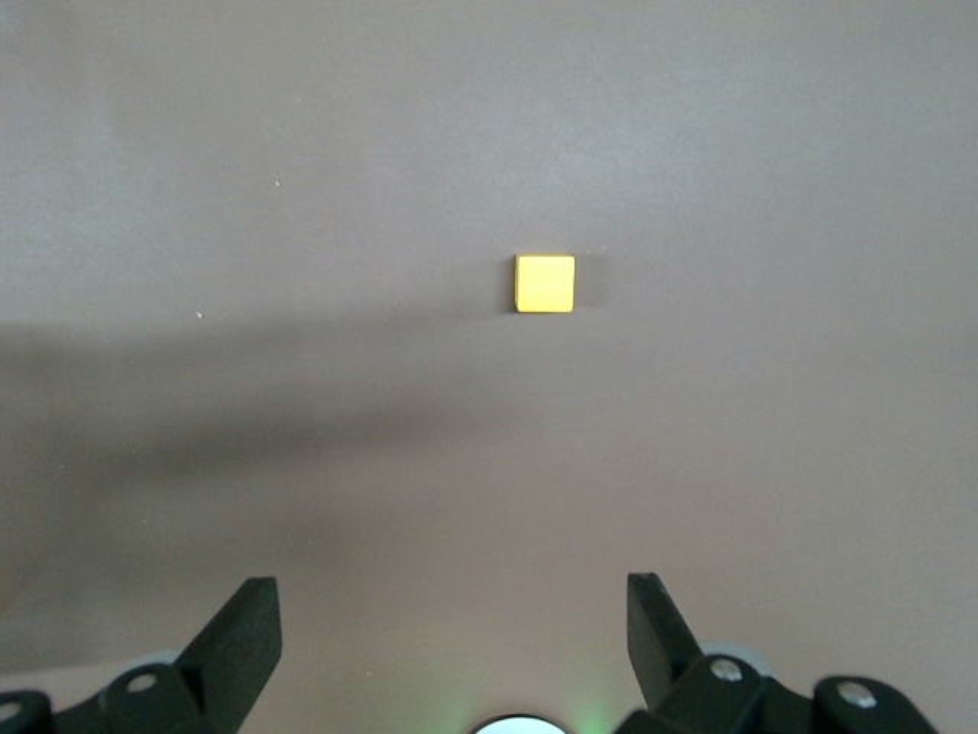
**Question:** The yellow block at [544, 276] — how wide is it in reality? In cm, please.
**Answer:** 5.2 centimeters

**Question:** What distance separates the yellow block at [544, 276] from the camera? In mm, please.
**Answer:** 533 millimeters

